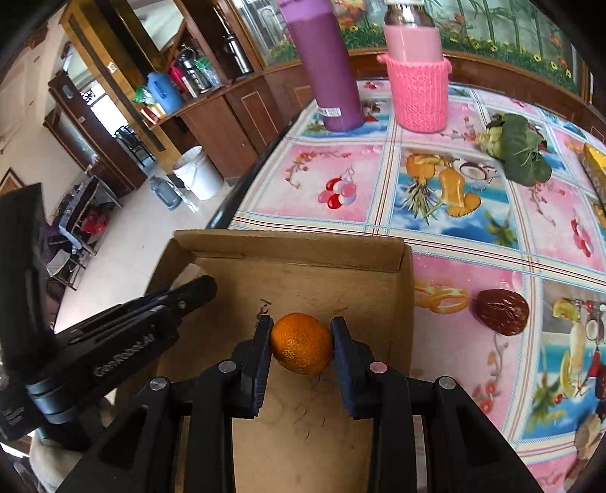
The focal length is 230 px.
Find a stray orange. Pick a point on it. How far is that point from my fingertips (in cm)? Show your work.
Where the fingertips would meet: at (301, 325), depth ≈ 12.9 cm
Stray orange: at (299, 341), depth ≈ 9.7 cm
Ahead = object depth - fingertip depth = 9.7 - 12.9 = -3.2 cm
Right of the fingertips ≈ -0.1 cm
Down from the fingertips ≈ -0.2 cm
Straight-line distance = √(ahead² + right² + down²) = √((-3.2)² + (-0.1)² + (-0.2)²) = 3.2 cm
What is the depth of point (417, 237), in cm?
17.2
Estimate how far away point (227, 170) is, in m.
1.55
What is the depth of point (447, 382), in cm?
6.3
